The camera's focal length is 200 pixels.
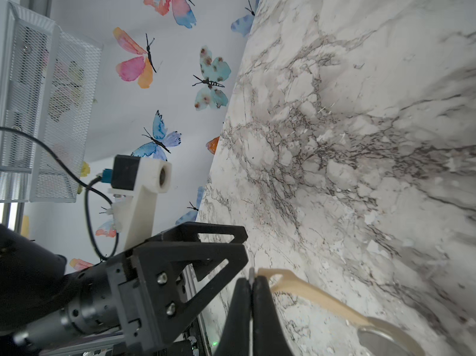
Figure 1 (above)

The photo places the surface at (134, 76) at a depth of 49.2 cm.
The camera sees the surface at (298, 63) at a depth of 29.9 cm.
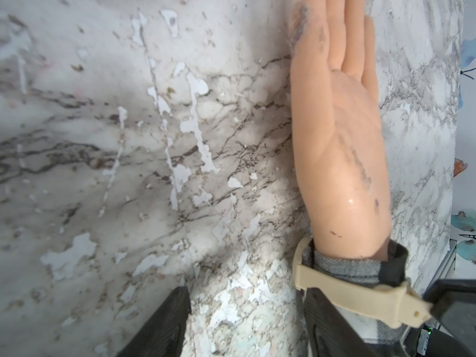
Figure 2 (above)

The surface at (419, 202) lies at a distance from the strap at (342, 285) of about 29.0 cm.
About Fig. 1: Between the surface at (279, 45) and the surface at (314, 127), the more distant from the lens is the surface at (279, 45).
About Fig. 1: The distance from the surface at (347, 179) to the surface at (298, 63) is 19.4 cm.
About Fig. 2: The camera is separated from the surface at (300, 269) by 12.2 cm.
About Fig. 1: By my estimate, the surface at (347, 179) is 19.6 cm from the camera.
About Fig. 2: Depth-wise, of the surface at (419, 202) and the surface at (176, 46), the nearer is the surface at (176, 46).
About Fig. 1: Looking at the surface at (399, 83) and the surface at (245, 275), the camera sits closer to the surface at (399, 83).
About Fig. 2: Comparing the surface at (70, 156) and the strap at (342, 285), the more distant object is the strap at (342, 285).
